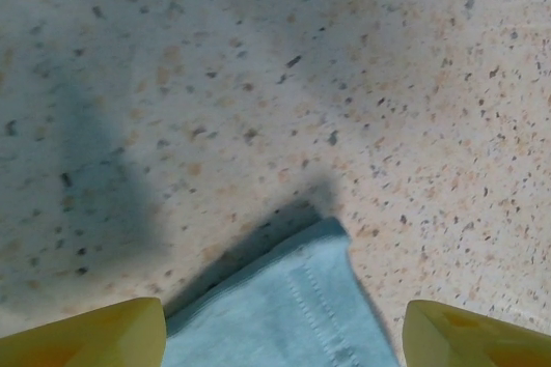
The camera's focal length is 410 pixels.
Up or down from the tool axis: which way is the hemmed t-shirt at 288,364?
Down
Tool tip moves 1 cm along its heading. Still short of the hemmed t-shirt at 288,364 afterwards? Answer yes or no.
Yes
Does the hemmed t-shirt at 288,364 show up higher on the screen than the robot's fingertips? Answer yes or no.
No
